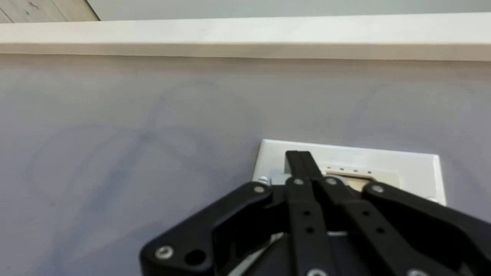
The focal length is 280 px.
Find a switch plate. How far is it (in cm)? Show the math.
Position in the image: (368, 155)
Edges: (257, 158), (443, 180)
Size in the image = √((443 − 257)² + (180 − 158)²) = 187 px
True size ≈ 11.0 cm
Distance from the camera = focal length × true size / size in the image = 280 × 11.0 / 187 = 16.5 cm
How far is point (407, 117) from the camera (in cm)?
19.2
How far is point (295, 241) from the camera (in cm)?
8.2
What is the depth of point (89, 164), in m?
0.212
